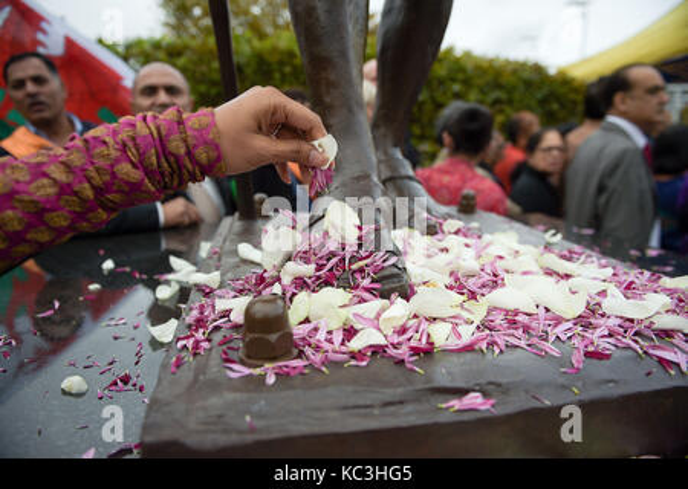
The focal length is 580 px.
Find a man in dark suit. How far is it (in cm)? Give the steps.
Position in the image: (618, 165)
Endpoints: (601, 248), (639, 64)
Span in the image = sqrt((639 - 601)**2 + (248 - 64)**2) = 188 px
True span ~ 72.0 cm
Depth = focal length * true span / span in the image = 580 * 72.0 / 188 = 222.1 cm
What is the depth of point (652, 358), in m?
0.972
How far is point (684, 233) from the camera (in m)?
2.280
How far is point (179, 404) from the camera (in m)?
0.861
